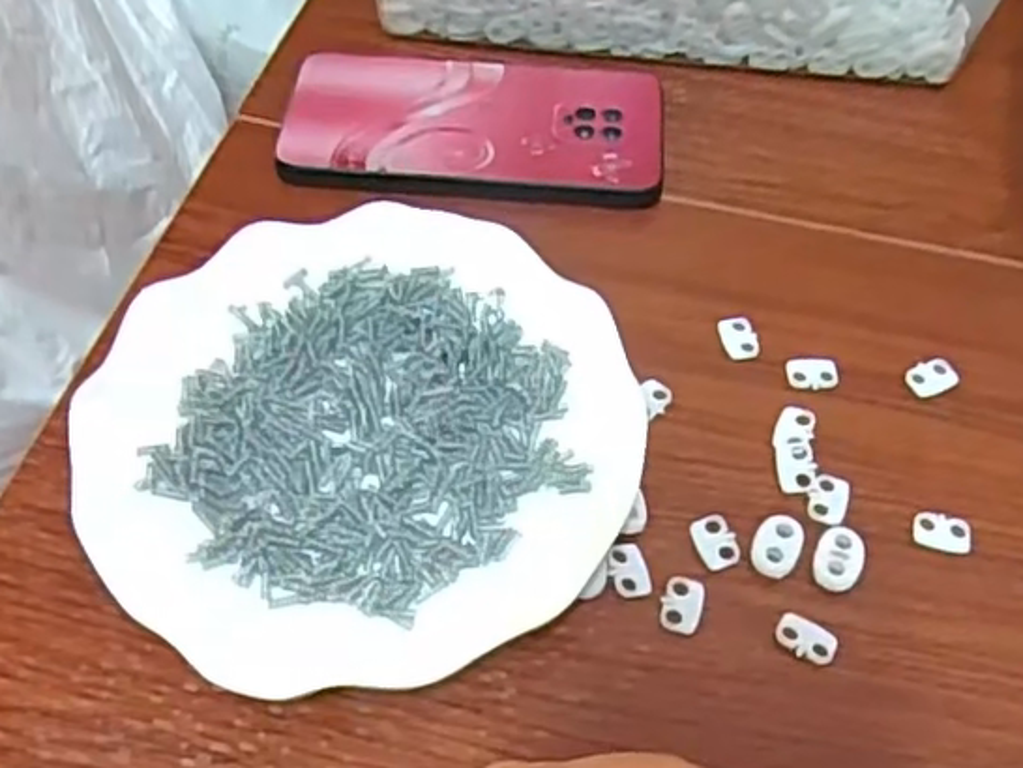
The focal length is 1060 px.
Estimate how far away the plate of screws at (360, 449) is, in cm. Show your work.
Edge pixels: (68, 442), (647, 442)
Actual size across the line of sight ≈ 19.9 cm
Size in pixels = 647 - 68 = 579 px
Depth = focal length · actual size / size in pixels = 1060 · 19.9 / 579 = 36.4 cm
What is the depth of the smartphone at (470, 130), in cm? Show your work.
Edge pixels: (284, 116), (662, 142)
Actual size across the line of sight ≈ 16.7 cm
Size in pixels = √((662 - 284)² + (142 - 116)²) = 379 px
Depth = focal length · actual size / size in pixels = 1060 · 16.7 / 379 = 46.7 cm
